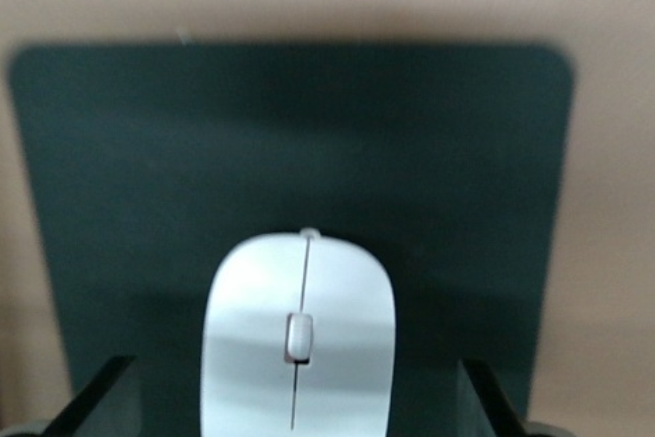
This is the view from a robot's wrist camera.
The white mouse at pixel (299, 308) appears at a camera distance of 7in.
